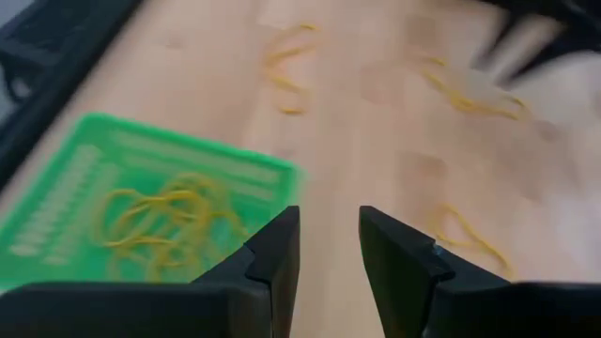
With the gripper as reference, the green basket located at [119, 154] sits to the left.
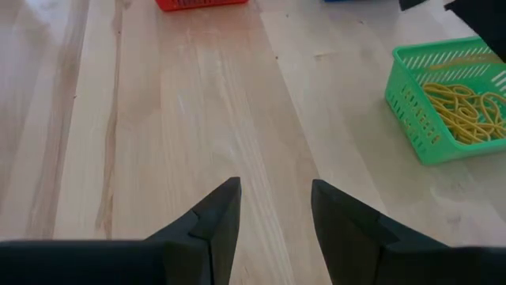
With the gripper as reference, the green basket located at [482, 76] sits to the right.
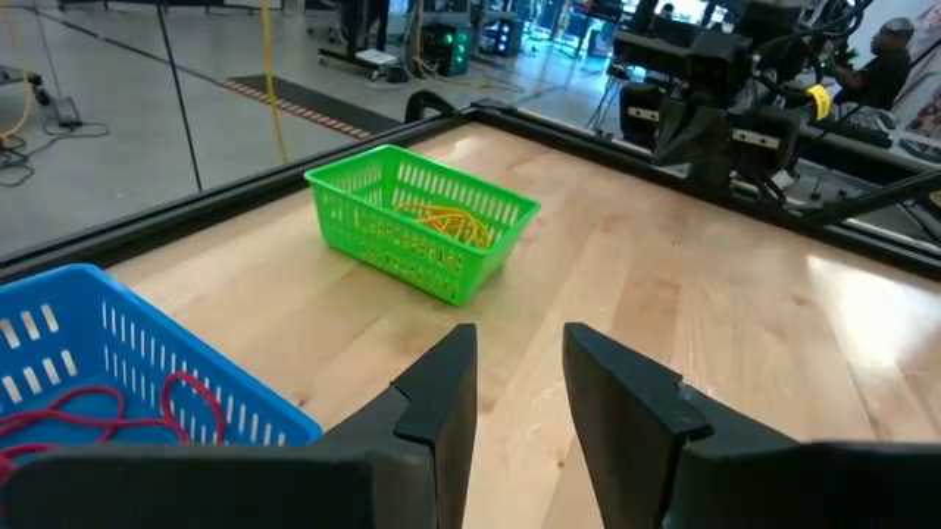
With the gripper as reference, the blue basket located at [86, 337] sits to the left.
